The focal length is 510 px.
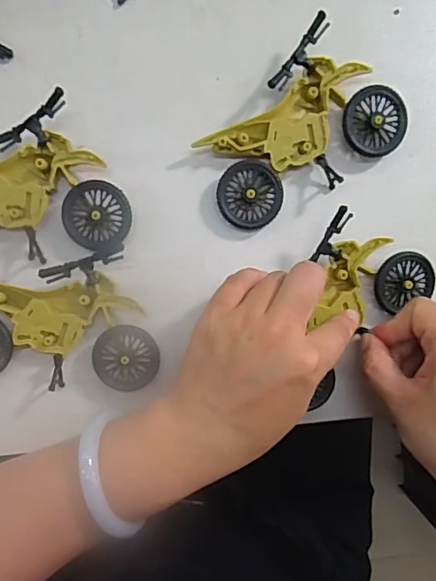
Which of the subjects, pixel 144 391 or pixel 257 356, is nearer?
pixel 257 356

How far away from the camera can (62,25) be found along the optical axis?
0.30m

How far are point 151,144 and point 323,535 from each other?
1.192ft

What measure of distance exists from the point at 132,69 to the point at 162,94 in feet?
0.07

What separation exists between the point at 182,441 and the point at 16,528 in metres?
0.09

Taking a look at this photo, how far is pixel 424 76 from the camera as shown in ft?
1.03

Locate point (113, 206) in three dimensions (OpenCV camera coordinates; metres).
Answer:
(-0.059, -0.046, 0.293)

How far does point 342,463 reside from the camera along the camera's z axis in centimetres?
49.8

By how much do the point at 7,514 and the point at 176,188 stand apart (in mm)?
198

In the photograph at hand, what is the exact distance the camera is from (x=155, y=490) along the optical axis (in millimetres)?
245

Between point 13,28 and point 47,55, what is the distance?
22 mm

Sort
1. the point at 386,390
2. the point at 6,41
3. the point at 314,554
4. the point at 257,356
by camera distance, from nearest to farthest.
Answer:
the point at 257,356 → the point at 386,390 → the point at 6,41 → the point at 314,554

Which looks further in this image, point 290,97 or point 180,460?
point 290,97

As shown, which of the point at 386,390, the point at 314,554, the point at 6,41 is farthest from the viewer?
the point at 314,554

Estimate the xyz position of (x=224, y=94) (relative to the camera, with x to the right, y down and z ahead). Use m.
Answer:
(0.004, -0.113, 0.308)

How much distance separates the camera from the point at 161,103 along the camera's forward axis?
0.31 m

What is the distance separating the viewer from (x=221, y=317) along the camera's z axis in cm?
25.4

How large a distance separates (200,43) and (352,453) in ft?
1.33

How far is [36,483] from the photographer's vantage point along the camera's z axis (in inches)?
9.68

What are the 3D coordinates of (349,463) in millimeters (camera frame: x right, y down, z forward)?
(137, 180, 509)

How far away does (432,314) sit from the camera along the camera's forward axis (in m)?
0.27

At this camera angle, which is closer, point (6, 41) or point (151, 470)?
point (151, 470)

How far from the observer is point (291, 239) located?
31.2cm
